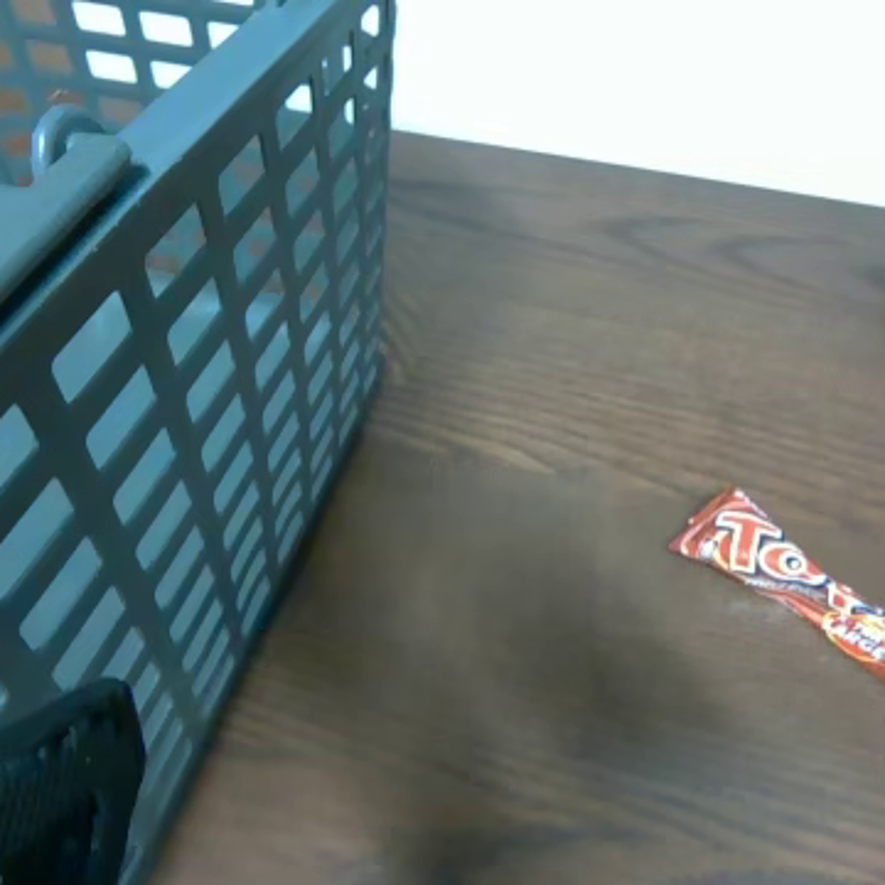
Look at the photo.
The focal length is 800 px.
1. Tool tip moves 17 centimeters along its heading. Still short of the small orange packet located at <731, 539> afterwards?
Yes.
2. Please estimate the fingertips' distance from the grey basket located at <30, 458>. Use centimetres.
11.5
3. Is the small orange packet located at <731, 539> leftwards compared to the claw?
No.
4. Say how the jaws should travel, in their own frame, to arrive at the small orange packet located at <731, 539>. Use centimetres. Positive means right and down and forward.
11.4, 15.8, 28.4
